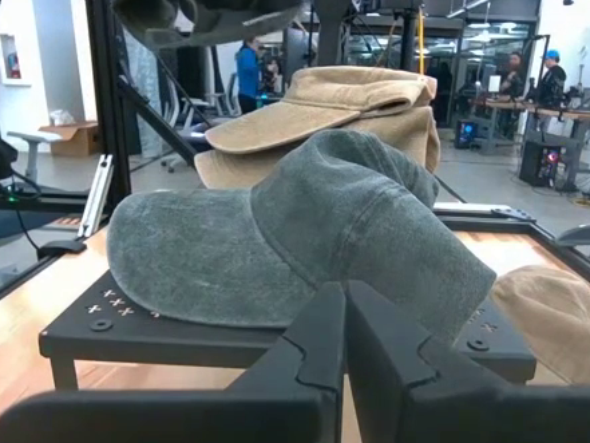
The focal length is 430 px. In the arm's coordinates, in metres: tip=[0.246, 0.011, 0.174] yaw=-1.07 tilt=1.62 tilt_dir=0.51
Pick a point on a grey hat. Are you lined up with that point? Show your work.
Grey hat: at (224, 256)
Spot straight below the gripper: below the image
Offset right in the image ≈ -0.050 m
Offset up in the image ≈ 0.099 m
Image right, in the arm's axes = (cos(yaw), sin(yaw)) = (cos(-1.07), sin(-1.07)) = (0.480, -0.877)
Image up, in the arm's axes = (-sin(yaw), cos(yaw)) = (0.877, 0.480)
Move = offset right · image right + offset up · image up = -0.050 · (0.480, -0.877) + 0.099 · (0.877, 0.480) = (0.063, 0.091) m
Target = tip + move = (0.246, 0.011) + (0.063, 0.091) = (0.309, 0.102) m
Distance to move = √(0.063² + 0.091²) = 0.111 m
Lined up (within 0.02 m)? 0.111 ≥ 0.02, so no
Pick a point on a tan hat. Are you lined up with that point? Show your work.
Tan hat: at (545, 297)
Spot straight below the gripper: below the image
Offset right in the image ≈ 0.216 m
Offset up in the image ≈ 0.261 m
Image right, in the arm's axes = (cos(yaw), sin(yaw)) = (cos(-1.07), sin(-1.07)) = (0.480, -0.877)
Image up, in the arm's axes = (-sin(yaw), cos(yaw)) = (0.877, 0.480)
Move = offset right · image right + offset up · image up = 0.216 · (0.480, -0.877) + 0.261 · (0.877, 0.480) = (0.333, -0.064) m
Target = tip + move = (0.246, 0.011) + (0.333, -0.064) = (0.579, -0.053) m
Distance to move = √(0.333² + (-0.064)²) = 0.339 m
Lined up (within 0.02 m)? 0.339 ≥ 0.02, so no
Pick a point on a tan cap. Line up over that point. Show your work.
Tan cap: at (226, 170)
Spot straight below the gripper: below the image
Offset right in the image ≈ -0.077 m
Offset up in the image ≈ 0.260 m
Image right, in the arm's axes = (cos(yaw), sin(yaw)) = (cos(-1.07), sin(-1.07)) = (0.480, -0.877)
Image up, in the arm's axes = (-sin(yaw), cos(yaw)) = (0.877, 0.480)
Move = offset right · image right + offset up · image up = -0.077 · (0.480, -0.877) + 0.260 · (0.877, 0.480) = (0.191, 0.192) m
Target = tip + move = (0.246, 0.011) + (0.191, 0.192) = (0.437, 0.203) m
Distance to move = √(0.191² + 0.192²) = 0.271 m
Lined up to begin with (within 0.02 m)? 0.271 ≥ 0.02, so no
